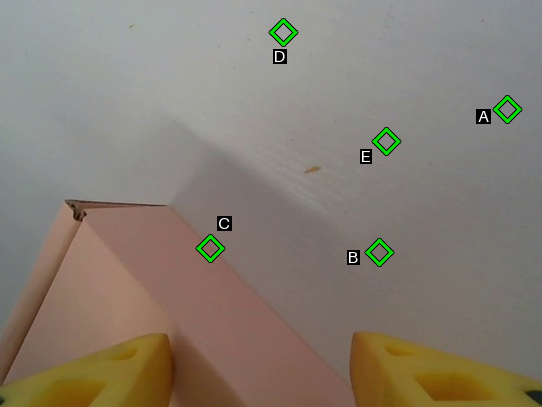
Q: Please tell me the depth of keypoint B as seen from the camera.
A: 102 mm
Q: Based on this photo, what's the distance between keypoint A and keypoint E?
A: 27 mm
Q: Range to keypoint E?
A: 101 mm
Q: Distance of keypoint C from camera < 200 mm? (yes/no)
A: Yes
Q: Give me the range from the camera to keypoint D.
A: 113 mm
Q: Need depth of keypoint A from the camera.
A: 89 mm
